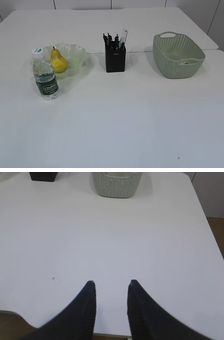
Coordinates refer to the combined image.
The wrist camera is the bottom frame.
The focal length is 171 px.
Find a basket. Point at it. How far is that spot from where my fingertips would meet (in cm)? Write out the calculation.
Where the fingertips would meet: pixel (110, 285), depth ≈ 12.1 cm
Basket: pixel (117, 184), depth ≈ 49.1 cm
Forward = object depth - fingertip depth = 49.1 - 12.1 = 37.0 cm
Right of the fingertips ≈ 1.5 cm
Down from the fingertips ≈ -21.0 cm
Distance = sqrt(forward^2 + right^2 + down^2) = sqrt(37.0^2 + 1.5^2 + (-21.0)^2) = 42.6 cm
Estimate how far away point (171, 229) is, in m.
0.469
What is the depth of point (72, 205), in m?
0.505
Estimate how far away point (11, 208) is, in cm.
47.9
